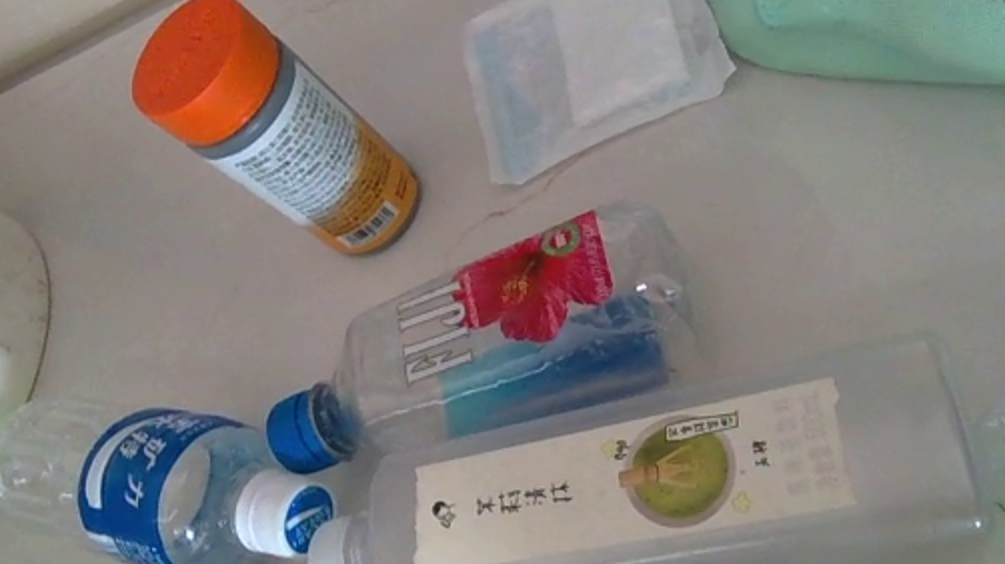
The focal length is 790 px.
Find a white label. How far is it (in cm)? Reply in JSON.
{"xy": [755, 459], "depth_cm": 19.7}
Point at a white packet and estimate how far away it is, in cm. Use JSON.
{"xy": [609, 45], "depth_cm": 32.5}
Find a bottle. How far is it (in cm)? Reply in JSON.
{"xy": [177, 493], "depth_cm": 27.8}
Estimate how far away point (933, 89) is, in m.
0.267
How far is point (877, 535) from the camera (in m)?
0.184
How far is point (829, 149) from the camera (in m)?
0.277
